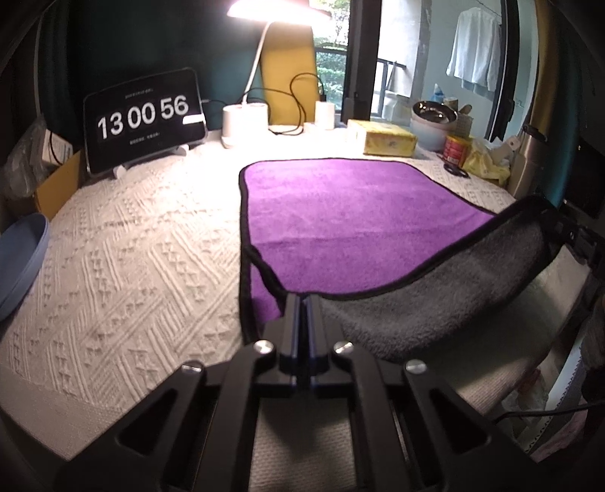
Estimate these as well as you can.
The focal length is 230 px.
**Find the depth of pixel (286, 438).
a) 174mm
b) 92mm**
b

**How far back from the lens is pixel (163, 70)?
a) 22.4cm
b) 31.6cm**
b

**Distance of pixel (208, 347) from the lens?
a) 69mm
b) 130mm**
b

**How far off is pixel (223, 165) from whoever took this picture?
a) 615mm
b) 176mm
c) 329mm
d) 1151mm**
c

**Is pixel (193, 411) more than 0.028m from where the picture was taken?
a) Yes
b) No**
a

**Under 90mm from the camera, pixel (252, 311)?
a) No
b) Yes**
a

